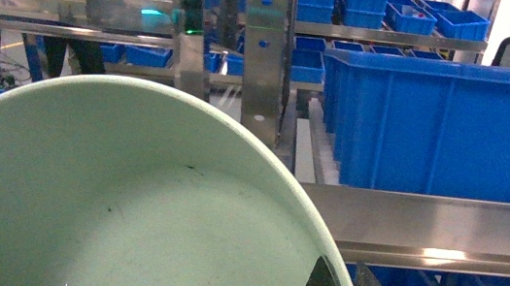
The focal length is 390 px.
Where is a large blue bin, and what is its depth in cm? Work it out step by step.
Position in the image: (462, 129)
Opposite edges: (458, 197), (472, 65)
Span in the image = √((472 - 458)² + (197 - 65)²) = 133 px
Physical span ≈ 15.4 cm
Distance from the camera = focal length × physical span / span in the image = 390 × 15.4 / 133 = 45.2 cm
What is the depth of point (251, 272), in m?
0.110
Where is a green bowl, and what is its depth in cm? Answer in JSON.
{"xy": [133, 265], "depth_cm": 11.9}
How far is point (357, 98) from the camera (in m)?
0.428
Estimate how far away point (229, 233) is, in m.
0.112
